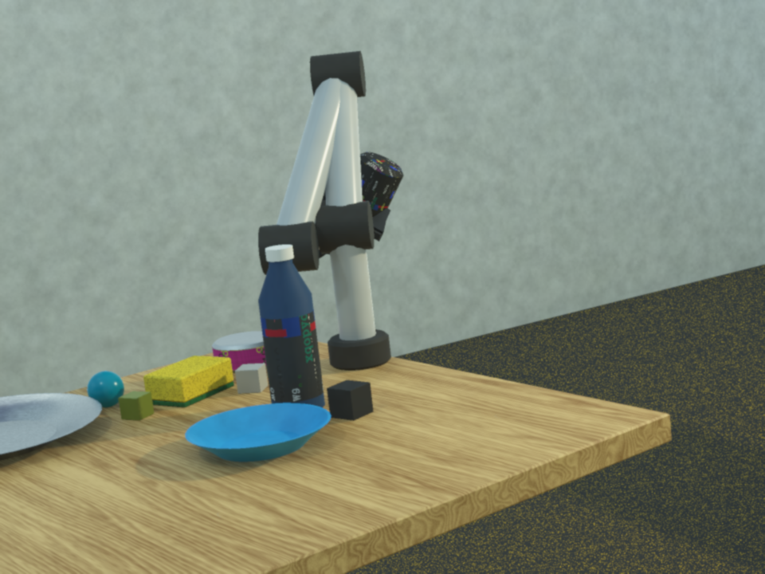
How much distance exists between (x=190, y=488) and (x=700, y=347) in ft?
11.287

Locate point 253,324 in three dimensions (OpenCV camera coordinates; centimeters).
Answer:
(-42.7, 12.2, 456.9)

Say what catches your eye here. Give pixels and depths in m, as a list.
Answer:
- ball [106, 388]: 1.629 m

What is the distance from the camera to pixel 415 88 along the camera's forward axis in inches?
188.05

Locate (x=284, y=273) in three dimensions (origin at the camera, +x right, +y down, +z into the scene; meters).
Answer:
(-0.107, -0.014, 1.516)

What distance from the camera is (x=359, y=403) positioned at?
1492mm

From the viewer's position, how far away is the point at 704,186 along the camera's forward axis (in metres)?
5.494

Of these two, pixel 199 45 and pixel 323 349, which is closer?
pixel 323 349

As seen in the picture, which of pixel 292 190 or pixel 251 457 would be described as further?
pixel 292 190

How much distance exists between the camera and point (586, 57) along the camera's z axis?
512.8 cm

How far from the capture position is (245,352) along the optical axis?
68.40 inches

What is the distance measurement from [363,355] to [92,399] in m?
0.328

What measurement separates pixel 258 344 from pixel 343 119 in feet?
0.984

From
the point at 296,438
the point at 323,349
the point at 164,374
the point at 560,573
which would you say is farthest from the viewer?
the point at 560,573

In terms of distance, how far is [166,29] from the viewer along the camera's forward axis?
4.304 metres

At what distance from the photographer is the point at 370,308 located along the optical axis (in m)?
1.706

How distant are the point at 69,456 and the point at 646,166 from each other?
414.1 centimetres

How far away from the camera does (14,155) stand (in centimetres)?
411.3
